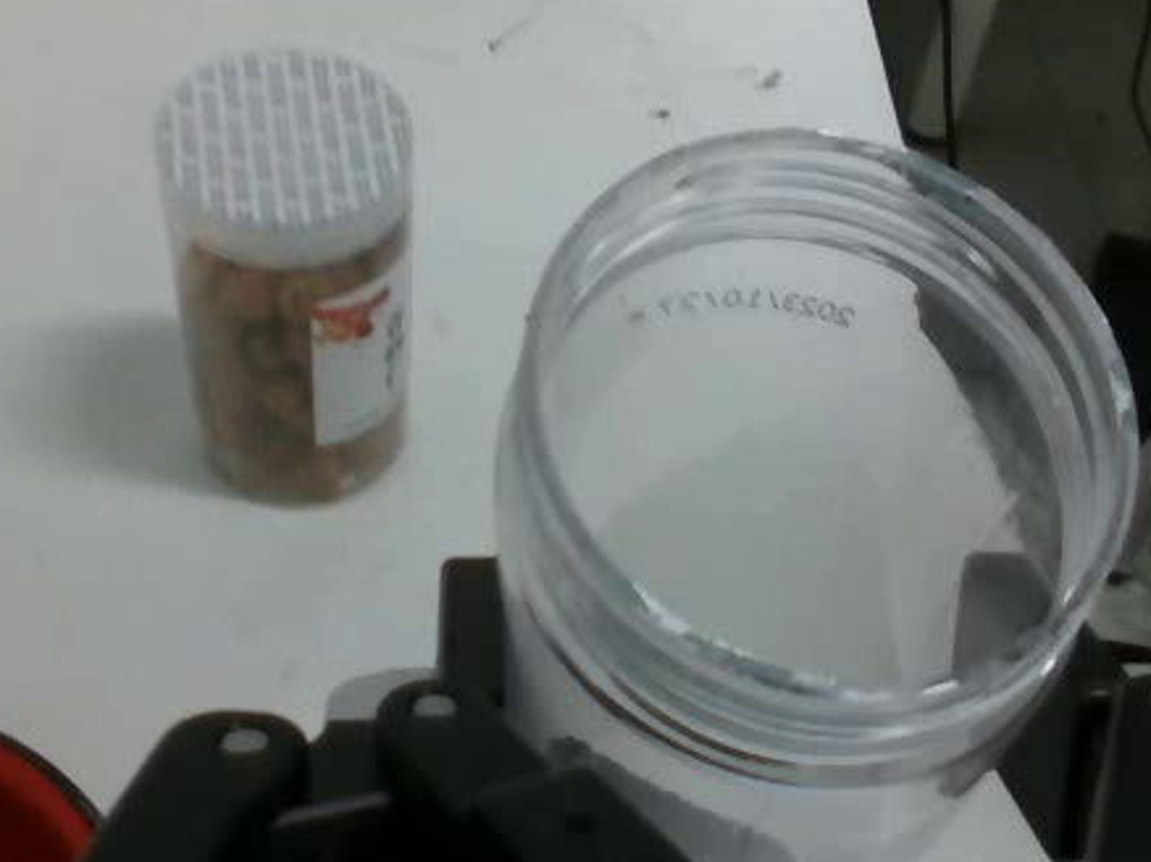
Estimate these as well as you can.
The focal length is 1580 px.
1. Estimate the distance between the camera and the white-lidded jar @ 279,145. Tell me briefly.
Estimated at 38.5cm.
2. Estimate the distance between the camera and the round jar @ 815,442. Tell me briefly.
Estimated at 19.0cm.
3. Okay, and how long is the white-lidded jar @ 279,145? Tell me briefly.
Around 12.8cm, longest side.
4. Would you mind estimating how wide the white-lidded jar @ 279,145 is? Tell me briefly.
5.9cm wide.
